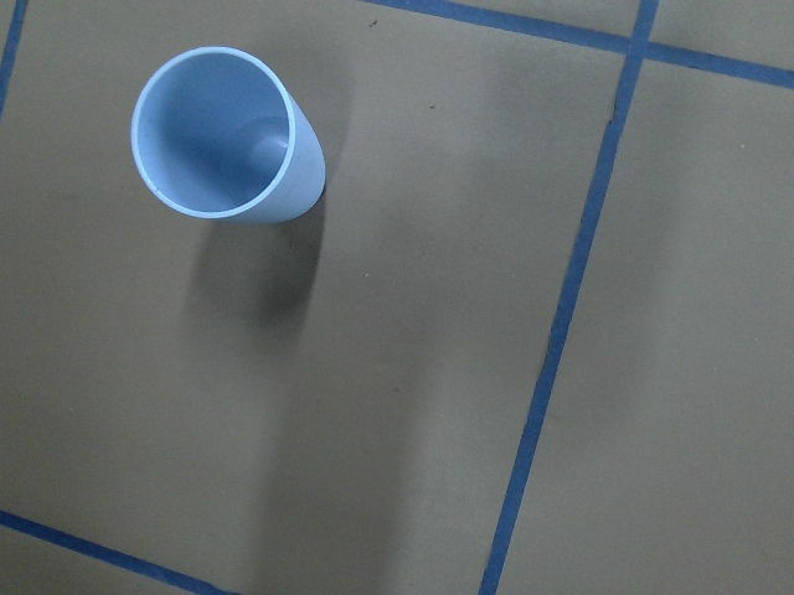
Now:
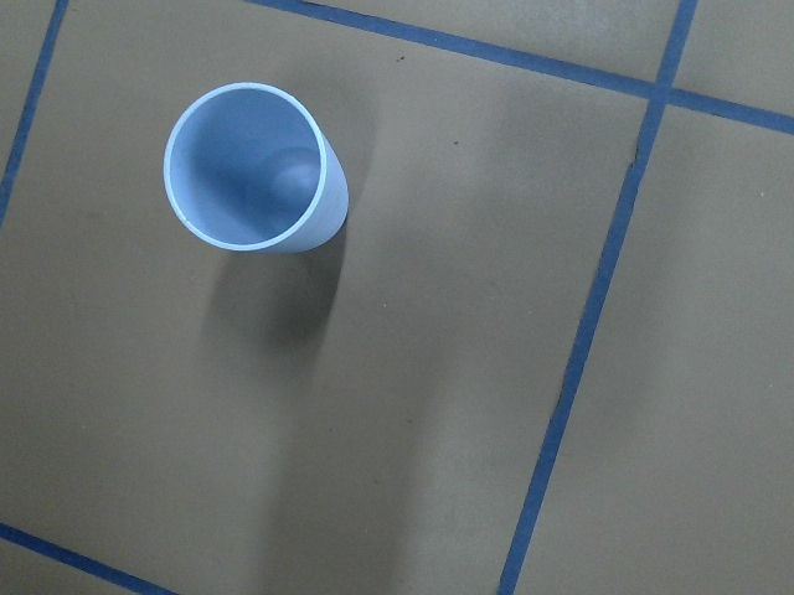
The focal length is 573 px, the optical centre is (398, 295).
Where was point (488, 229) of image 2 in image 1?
[468, 194]
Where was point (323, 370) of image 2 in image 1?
[307, 342]
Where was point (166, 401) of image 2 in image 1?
[153, 379]
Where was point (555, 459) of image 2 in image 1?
[542, 421]
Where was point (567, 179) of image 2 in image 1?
[546, 139]
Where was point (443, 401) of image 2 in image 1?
[429, 368]
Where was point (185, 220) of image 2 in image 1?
[155, 189]
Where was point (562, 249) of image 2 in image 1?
[543, 211]
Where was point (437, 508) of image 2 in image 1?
[427, 475]
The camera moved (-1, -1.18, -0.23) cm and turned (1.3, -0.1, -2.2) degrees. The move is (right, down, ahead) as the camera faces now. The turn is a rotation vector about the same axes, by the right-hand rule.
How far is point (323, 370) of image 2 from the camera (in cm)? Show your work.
Match in image 1: (307, 342)
Lens distortion: small
Without the rotation = (307, 342) rotated by (-1.3, 0.1, 2.2) degrees = (306, 352)
Disparity in y = 352 − 370 = -18 px
Pixels from centre = 352 − 295 = 57 px
Depth = (focal length × move down − pixels from centre × move ahead) / disparity = (573 × (-1.18) − 57 × (-0.23)) / (-18) = (-676.14 − (-13.11)) / (-18) = -663.03 / (-18) = 36.8 cm
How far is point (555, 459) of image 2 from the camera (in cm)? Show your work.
Match in image 1: (542, 421)
Lens distortion: small
Without the rotation = (542, 421) rotated by (-1.3, 0.1, 2.2) degrees = (539, 440)
Disparity in y = 440 − 459 = -19 px
Pixels from centre = 440 − 295 = 145 px
Depth = (focal length × move down − pixels from centre × move ahead) / disparity = (573 × (-1.18) − 145 × (-0.23)) / (-19) = (-676.14 − (-33.35)) / (-19) = -642.79 / (-19) = 33.8 cm
